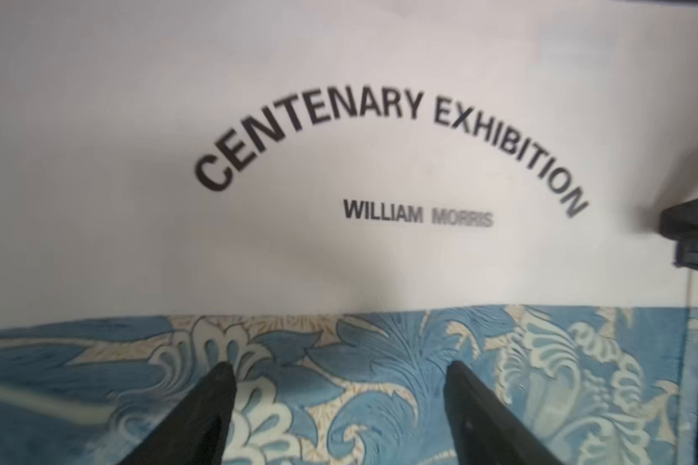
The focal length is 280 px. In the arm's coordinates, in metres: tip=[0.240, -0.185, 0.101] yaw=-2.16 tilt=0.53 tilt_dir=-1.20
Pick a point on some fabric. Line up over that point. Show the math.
Fabric: pixel (595, 373)
Where the gripper would land: (320, 338)
Offset right in the picture ≈ 0.154 m
Offset up in the picture ≈ -0.036 m
Picture right, in the arm's axes = (cos(yaw), sin(yaw)) = (cos(-2.16), sin(-2.16)) = (-0.556, -0.831)
Picture up, in the arm's axes = (-sin(yaw), cos(yaw)) = (0.831, -0.556)
Move = offset right × picture right + offset up × picture up = 0.154 × (-0.556, -0.831) + (-0.036) × (0.831, -0.556) = (-0.116, -0.108) m
Target = tip + move = (0.240, -0.185) + (-0.116, -0.108) = (0.124, -0.293) m
Length of the move = √((-0.116)² + (-0.108)²) = 0.158 m
Lined up before the move (within 0.02 m)? 0.158 ≥ 0.02, so no
